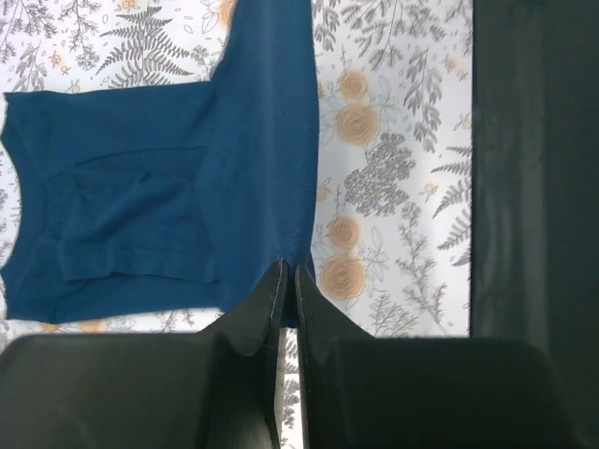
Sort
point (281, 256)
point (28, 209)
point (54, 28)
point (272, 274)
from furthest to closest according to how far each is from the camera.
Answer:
point (54, 28) → point (28, 209) → point (281, 256) → point (272, 274)

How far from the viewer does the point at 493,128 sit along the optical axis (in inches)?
13.60

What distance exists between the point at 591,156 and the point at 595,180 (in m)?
0.023

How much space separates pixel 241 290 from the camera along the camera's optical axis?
325mm

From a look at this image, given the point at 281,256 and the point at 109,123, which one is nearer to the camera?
the point at 281,256

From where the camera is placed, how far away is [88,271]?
335mm

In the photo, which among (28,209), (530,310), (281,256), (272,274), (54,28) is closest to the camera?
(272,274)

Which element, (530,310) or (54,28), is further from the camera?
(54,28)

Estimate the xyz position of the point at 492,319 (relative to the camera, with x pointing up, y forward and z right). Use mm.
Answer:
(-81, 321, 177)

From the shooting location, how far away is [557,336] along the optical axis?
0.316m

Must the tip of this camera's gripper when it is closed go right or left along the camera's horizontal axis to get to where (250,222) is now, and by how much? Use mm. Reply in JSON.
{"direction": "left", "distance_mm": 36}

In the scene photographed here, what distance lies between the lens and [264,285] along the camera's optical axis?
0.115 metres

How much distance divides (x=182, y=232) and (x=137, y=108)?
131 mm

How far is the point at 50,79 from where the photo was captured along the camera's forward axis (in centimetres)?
37.8

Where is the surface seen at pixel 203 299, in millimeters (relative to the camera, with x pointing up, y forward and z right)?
(-65, 333, -80)

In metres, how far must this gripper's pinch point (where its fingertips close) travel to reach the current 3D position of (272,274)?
0.021

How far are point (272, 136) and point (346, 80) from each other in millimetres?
245

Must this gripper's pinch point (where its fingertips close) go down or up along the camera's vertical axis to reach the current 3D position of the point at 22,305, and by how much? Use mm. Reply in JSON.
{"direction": "down", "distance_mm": 55}

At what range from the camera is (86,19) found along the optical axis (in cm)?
38.5

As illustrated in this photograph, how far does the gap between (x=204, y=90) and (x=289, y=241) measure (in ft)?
0.871

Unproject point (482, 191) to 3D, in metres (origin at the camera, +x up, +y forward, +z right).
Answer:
(0.034, 0.337, 0.176)

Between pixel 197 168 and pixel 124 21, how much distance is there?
0.611 feet

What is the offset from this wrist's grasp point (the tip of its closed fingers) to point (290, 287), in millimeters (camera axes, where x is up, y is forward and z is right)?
(-2, -27, 1)

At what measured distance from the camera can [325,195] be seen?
34.4 centimetres

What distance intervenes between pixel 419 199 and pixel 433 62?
140mm

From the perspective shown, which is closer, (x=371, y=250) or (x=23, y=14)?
(x=371, y=250)

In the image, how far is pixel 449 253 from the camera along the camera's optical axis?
1.086 ft
